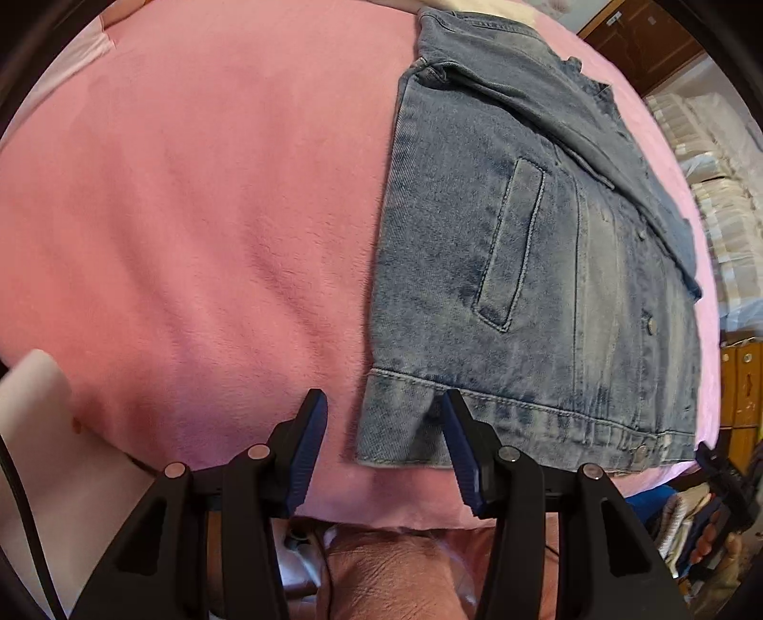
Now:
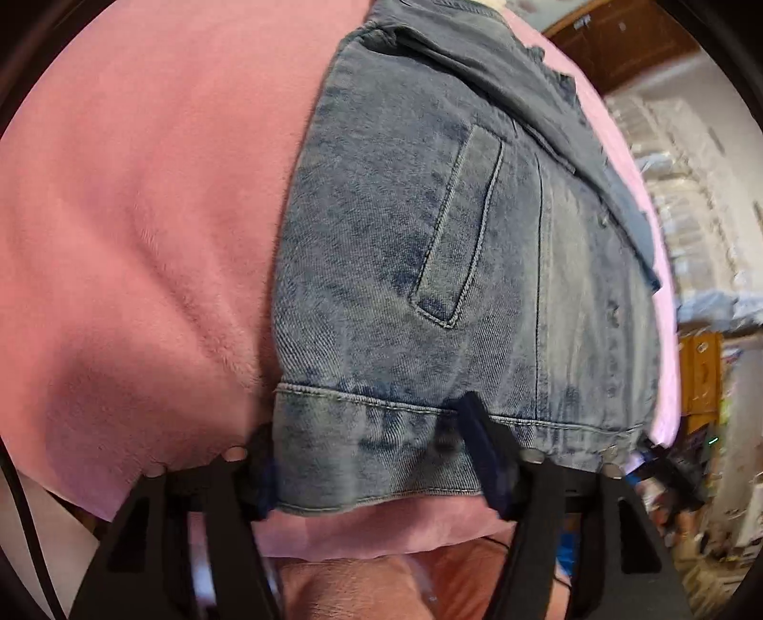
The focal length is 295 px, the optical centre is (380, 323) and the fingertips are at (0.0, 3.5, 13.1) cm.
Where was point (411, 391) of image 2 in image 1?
[474, 380]
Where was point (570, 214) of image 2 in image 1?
[605, 233]
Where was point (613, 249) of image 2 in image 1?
[650, 261]
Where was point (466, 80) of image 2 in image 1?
[511, 110]
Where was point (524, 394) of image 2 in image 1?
[564, 389]
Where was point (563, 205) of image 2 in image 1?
[599, 225]
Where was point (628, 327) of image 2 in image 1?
[663, 336]
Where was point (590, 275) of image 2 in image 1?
[625, 287]
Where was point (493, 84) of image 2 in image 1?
[534, 112]
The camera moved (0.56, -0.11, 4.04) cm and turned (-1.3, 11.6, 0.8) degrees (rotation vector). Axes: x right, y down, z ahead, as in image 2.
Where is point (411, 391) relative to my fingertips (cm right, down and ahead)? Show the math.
In image 1: (474, 380)
Lens distortion: too large to triangulate
Estimated depth ~ 11.0 cm
Right of the camera = (x - centre x) * depth / focal length = (411 - 380) * 11.0 / 295 = 1.2 cm
Down from the camera = (y - centre y) * depth / focal length = (391 - 323) * 11.0 / 295 = 2.5 cm
Offset = (right, down, depth) - fingertips = (1.2, 2.5, 11.0) - (0.0, 3.5, 13.1) = (1.2, -1.0, -2.1) cm
Would the fingertips close on that exact spot? maybe
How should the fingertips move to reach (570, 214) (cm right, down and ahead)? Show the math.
In image 1: (605, 233)
Lens distortion: too large to triangulate
Estimated depth ~ 17.7 cm
Right of the camera ~ 14.3 cm
Down from the camera ~ -8.2 cm
Offset = (right, down, depth) - fingertips = (14.3, -8.2, 17.7) - (0.0, 3.5, 13.1) = (14.3, -11.7, 4.6) cm
Would the fingertips close on that exact spot? no
